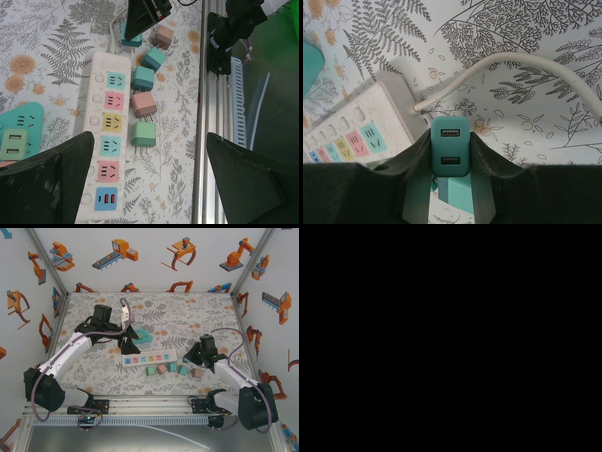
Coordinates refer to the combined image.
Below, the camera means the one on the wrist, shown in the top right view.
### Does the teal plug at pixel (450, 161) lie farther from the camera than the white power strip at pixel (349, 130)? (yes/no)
No

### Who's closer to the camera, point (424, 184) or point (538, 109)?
Point (424, 184)

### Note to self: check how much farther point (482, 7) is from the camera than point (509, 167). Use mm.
54 millimeters

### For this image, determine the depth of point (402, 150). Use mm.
188 millimeters

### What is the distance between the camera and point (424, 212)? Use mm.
87 millimeters

